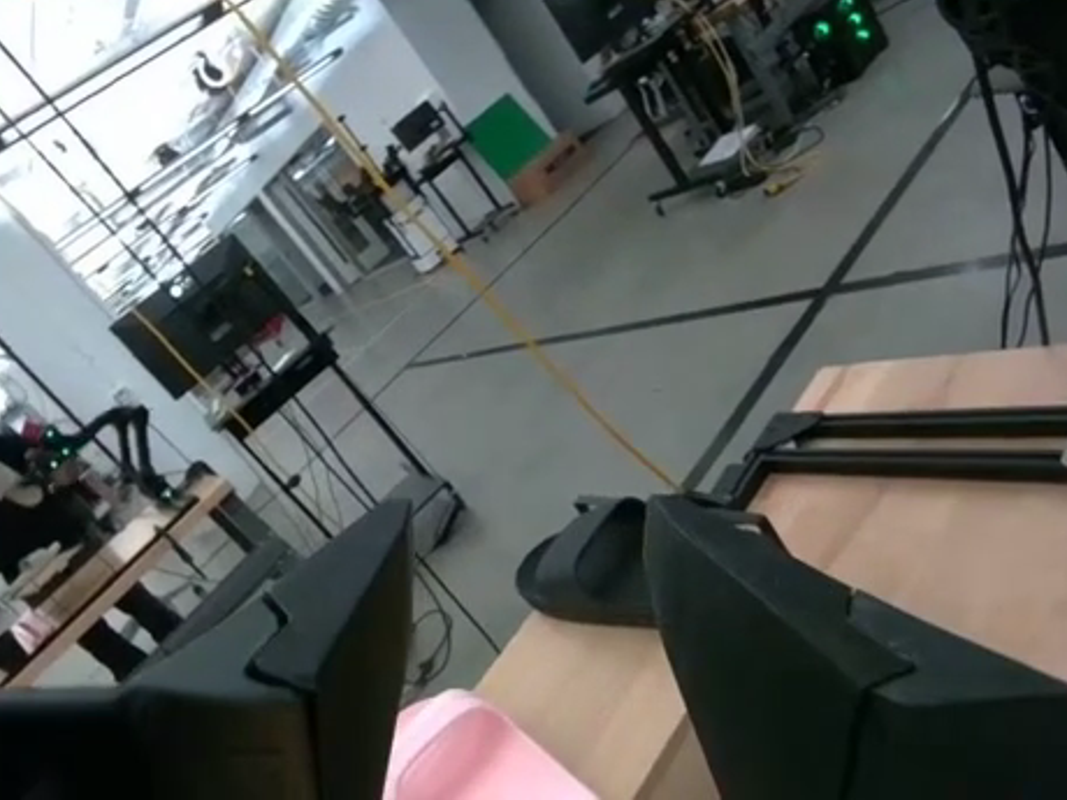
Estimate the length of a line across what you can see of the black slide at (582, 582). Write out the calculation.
Actual size ≈ 8.2 cm
Edge pixels: (577, 517), (586, 623)
Size in the image = √((586 - 577)² + (623 - 517)²) = 106 px
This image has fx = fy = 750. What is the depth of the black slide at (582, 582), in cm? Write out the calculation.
Depth = focal length · actual size / size in the image = 750 · 8.2 / 106 = 58.0 cm
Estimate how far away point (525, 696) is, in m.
0.579
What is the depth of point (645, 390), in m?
3.069
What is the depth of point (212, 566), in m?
2.845
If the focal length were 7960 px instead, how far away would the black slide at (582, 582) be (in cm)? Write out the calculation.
Depth = focal length · actual size / size in the image = 7960 · 8.2 / 106 = 615.8 cm
